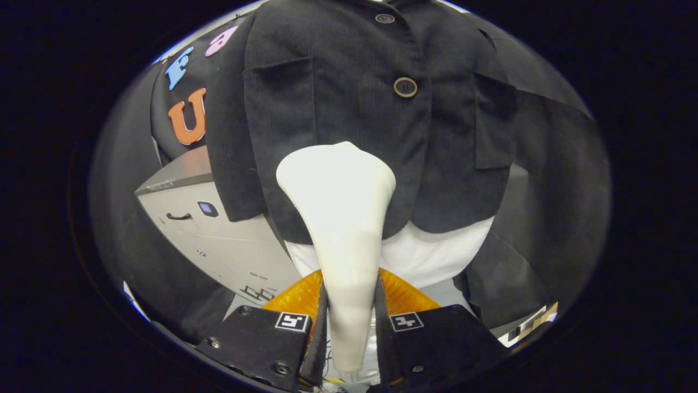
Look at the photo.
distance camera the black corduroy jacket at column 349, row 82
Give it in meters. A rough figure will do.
Around 0.12 m.
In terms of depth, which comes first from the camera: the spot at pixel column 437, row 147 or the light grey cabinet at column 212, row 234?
The spot at pixel column 437, row 147.
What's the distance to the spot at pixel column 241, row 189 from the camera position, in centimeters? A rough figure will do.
Around 18 cm.
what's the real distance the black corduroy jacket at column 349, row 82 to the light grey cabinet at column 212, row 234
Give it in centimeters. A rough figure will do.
Around 41 cm.
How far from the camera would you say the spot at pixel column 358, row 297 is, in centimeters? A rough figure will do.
Around 10 cm.
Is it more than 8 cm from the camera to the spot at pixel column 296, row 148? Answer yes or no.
Yes.
